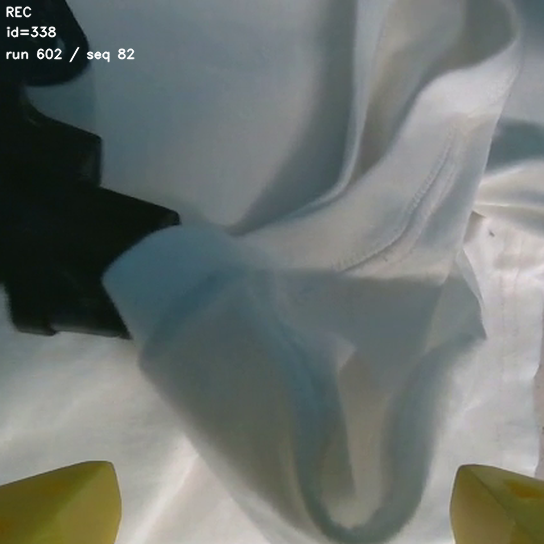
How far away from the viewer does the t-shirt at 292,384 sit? Approximately 0.112m.
